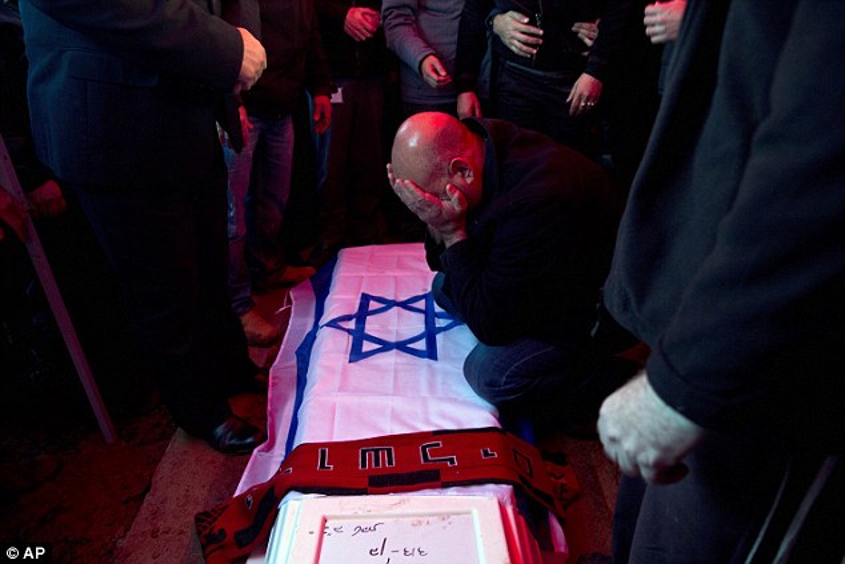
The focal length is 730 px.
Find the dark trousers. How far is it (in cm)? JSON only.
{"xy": [175, 292], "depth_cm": 217.1}
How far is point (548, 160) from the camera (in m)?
2.114
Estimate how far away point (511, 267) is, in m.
2.087
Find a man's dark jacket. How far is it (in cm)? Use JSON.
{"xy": [531, 242], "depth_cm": 205.5}
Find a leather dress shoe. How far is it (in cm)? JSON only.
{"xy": [235, 436], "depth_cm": 242.6}
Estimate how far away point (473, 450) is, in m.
2.043
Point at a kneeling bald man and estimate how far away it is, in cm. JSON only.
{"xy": [516, 256], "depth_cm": 207.2}
